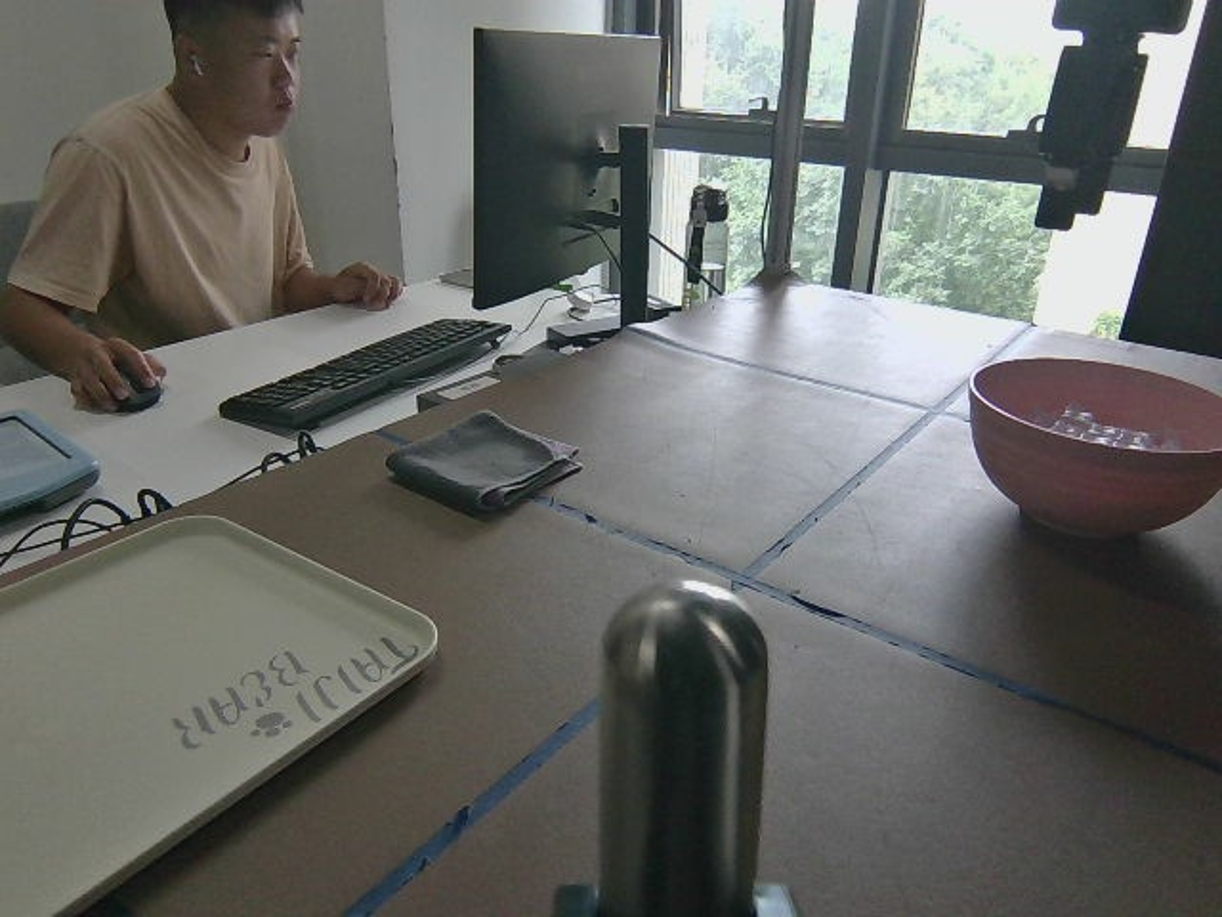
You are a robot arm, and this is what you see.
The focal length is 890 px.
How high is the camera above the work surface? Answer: The camera is at 337mm.
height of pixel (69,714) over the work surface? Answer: Its height is 0mm.
